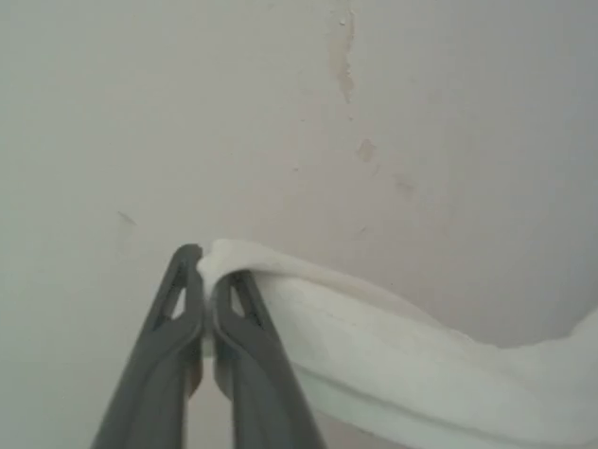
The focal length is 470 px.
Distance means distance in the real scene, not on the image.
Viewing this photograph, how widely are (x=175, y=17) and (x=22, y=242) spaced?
0.557ft

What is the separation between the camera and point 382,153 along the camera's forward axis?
0.37 m

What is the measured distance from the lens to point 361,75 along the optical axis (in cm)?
34.9

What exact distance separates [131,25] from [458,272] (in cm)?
32.1

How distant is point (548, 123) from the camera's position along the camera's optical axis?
17.07 inches

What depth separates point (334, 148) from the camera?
0.35 metres

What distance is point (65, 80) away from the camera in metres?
0.25

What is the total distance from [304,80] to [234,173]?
0.280 feet

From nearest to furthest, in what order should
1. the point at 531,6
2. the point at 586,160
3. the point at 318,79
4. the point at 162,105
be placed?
the point at 162,105
the point at 318,79
the point at 531,6
the point at 586,160

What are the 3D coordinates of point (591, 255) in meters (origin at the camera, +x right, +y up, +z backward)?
(0.275, -0.028, -0.490)

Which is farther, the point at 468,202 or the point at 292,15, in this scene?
the point at 468,202

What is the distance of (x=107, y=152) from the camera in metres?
0.27

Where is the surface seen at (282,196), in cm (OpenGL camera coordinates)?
(-1.3, 2.0, -33.3)

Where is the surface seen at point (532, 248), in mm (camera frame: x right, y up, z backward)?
(204, -21, -452)

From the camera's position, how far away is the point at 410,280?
0.40 metres

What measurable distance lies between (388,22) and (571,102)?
199 mm

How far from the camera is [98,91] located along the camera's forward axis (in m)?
0.26

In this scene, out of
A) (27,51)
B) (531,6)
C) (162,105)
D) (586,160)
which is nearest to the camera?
(27,51)

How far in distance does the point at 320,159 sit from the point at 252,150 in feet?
0.18

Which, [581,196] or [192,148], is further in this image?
[581,196]

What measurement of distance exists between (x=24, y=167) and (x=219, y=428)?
0.780 feet

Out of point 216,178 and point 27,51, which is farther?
point 216,178

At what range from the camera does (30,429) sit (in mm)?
298
